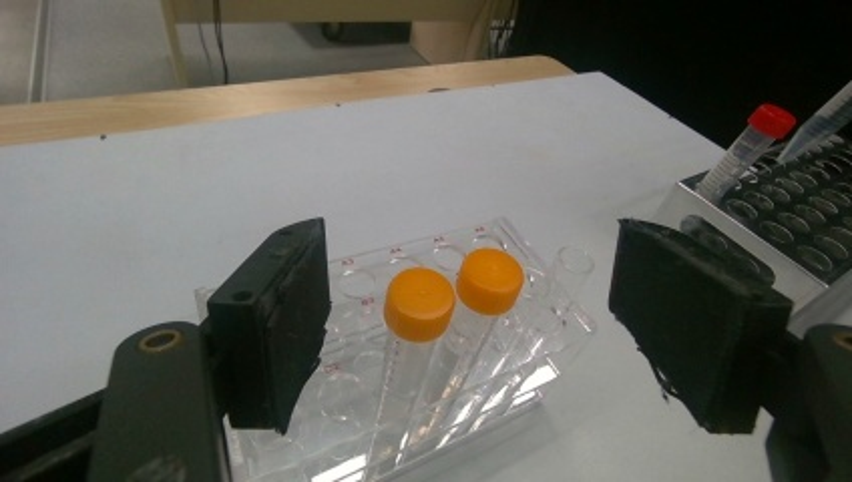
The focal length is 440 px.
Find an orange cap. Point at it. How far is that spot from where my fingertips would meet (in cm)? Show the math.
Where the fingertips would meet: at (465, 265), depth ≈ 11.2 cm
Orange cap: at (420, 296), depth ≈ 12.8 cm
Forward = object depth - fingertip depth = 12.8 - 11.2 = 1.6 cm
Right of the fingertips ≈ -1.2 cm
Down from the fingertips ≈ 1.0 cm
Straight-line distance = √(forward² + right² + down²) = √(1.6² + (-1.2)² + 1.0²) = 2.2 cm
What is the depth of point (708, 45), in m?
0.937
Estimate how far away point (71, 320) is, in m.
0.231
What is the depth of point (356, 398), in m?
0.156
